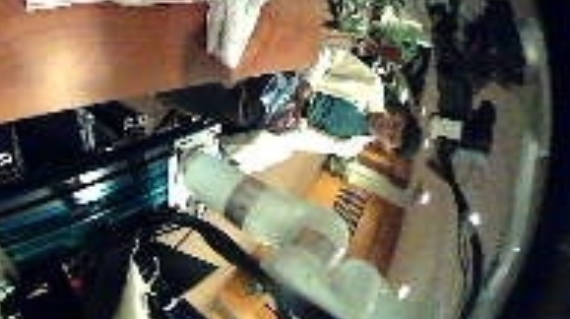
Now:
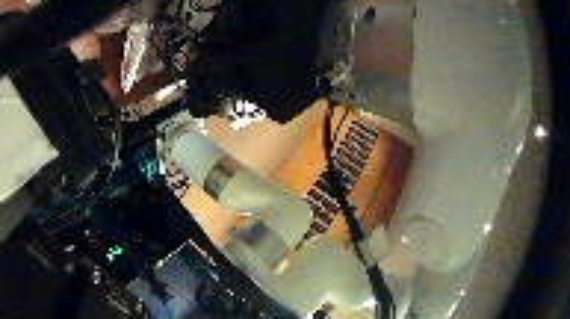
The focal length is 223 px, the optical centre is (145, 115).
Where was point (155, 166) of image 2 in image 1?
[163, 193]
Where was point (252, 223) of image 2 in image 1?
[290, 241]
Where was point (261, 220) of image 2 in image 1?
[299, 236]
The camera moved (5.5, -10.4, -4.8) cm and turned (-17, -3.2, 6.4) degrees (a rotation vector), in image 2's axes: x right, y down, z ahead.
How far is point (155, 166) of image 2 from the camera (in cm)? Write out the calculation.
Same point in image 1: (163, 193)
Lens distortion: small
Without the rotation = (163, 193) rotated by (17, 3.2, -6.4) degrees = (179, 121)
Disparity in y = 121 - 166 = -45 px
Pixels from centre = 121 - 115 = 6 px
Depth = (focal length * move down - pixels from centre * move ahead) / disparity = (223 * (-10.4) - 6 * (-4.8)) / (-45) = (-2319.2 - (-28.8)) / (-45) = -2290.4 / (-45) = 50.9 cm
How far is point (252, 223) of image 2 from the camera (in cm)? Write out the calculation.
Same point in image 1: (290, 241)
Lens distortion: too large to triangulate
Depth by eye ≈ 32.3 cm
